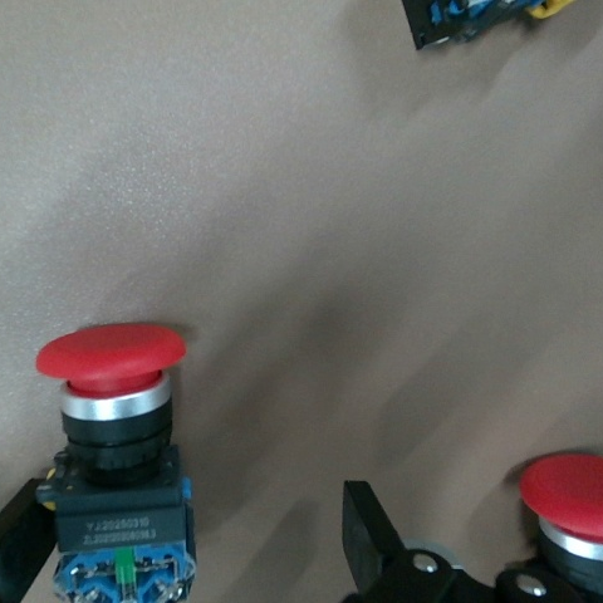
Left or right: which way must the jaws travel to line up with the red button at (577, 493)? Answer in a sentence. To line up with the red button at (577, 493), the gripper must shift right.
